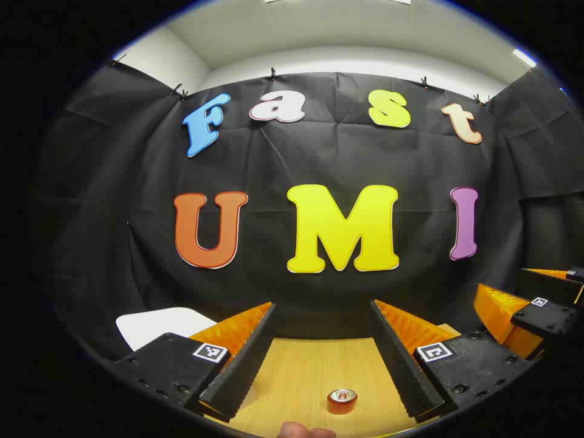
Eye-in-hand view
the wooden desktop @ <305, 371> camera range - 41.1 cm.
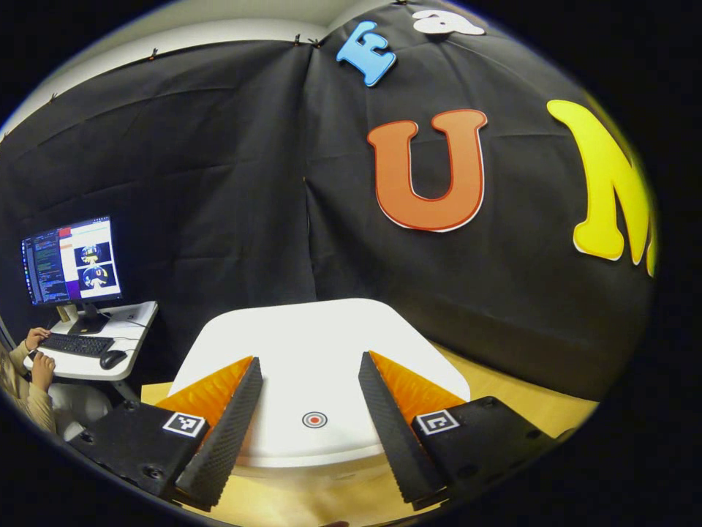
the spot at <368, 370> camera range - 13.2 cm.
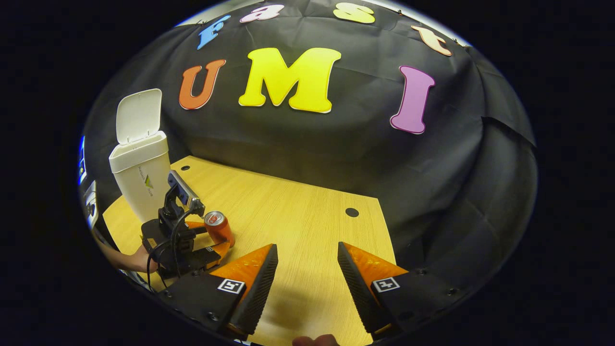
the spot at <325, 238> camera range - 43.4 cm.
